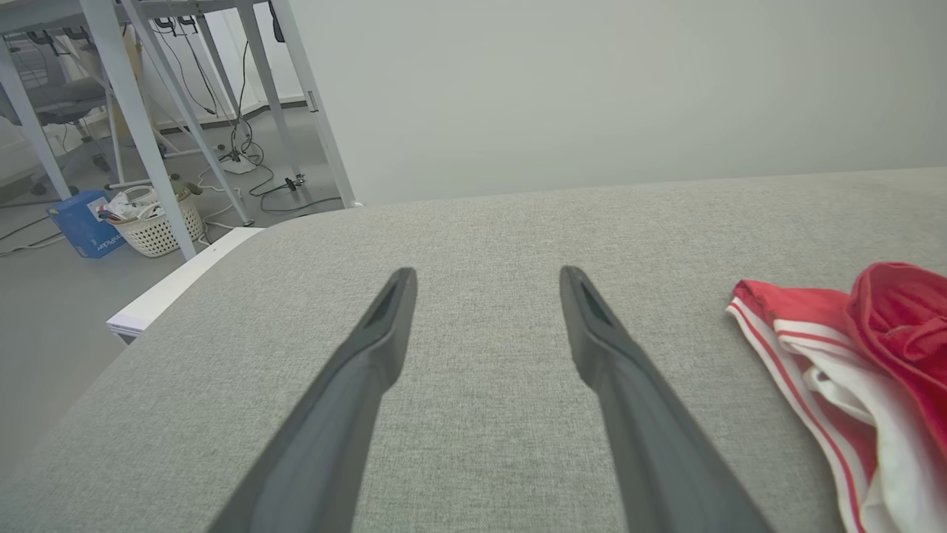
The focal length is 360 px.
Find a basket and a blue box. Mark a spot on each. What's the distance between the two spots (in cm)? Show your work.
Basket: at (146, 234), depth: about 113.7 cm
Blue box: at (93, 235), depth: about 122.2 cm
Difference across the image: about 28.8 cm
Depth difference = 122.2 - 113.7 = 8.5 cm
Total distance = sqrt(difference across the image^2 + depth difference^2) = sqrt(28.8^2 + 8.5^2) = 30.0 cm
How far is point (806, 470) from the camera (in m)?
0.15
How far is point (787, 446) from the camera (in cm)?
16.1
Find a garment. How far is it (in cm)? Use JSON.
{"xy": [853, 406], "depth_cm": 15.4}
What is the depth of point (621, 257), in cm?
28.4
